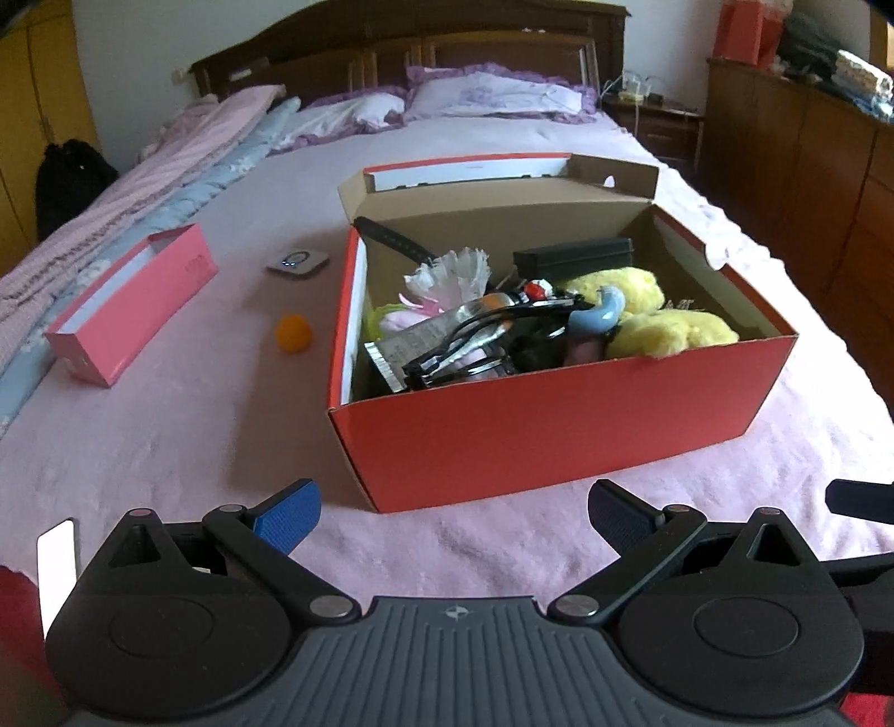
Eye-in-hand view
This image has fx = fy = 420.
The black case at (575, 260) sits 32.3 centimeters from the camera.
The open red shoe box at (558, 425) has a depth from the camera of 25.4 centimeters.
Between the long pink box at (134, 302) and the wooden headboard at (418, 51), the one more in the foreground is the long pink box.
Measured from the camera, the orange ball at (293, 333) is 41.9 centimeters away.
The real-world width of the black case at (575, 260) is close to 2.9 centimeters.
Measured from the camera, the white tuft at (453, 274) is 31.2 centimeters away.
